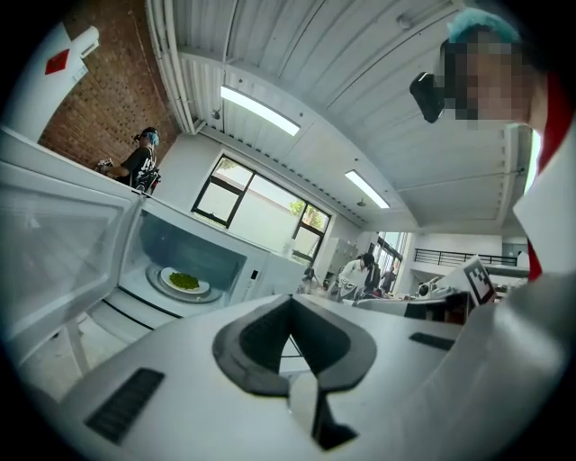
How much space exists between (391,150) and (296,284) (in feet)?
7.190

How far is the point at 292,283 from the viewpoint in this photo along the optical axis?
299mm

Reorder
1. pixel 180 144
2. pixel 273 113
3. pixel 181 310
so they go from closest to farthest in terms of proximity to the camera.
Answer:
pixel 181 310
pixel 273 113
pixel 180 144

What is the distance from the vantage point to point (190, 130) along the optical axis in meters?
1.954

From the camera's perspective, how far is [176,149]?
207.1 centimetres

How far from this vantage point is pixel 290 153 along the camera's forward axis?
244.2 cm

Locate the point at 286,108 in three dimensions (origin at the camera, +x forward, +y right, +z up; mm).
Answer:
(1499, -33, 1644)

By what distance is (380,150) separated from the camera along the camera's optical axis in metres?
1.565

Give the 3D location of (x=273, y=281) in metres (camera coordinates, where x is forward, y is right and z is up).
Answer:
(0.287, -0.035, -0.118)

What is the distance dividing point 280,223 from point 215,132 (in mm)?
2505

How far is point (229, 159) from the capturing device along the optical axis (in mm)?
2711

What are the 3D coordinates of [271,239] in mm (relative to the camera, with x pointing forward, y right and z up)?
(3139, -414, -272)

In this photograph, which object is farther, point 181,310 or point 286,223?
point 286,223

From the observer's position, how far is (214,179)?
2597 mm

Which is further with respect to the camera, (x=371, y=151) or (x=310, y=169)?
(x=310, y=169)

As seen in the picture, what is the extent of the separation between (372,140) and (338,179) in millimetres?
1196

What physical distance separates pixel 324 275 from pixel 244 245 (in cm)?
314.4

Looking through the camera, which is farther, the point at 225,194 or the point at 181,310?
the point at 225,194

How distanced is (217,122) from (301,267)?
315.0cm

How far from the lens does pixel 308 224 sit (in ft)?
11.390

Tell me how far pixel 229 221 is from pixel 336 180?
7.965ft

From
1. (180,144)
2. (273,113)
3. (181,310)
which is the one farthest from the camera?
(180,144)

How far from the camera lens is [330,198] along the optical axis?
3454 mm
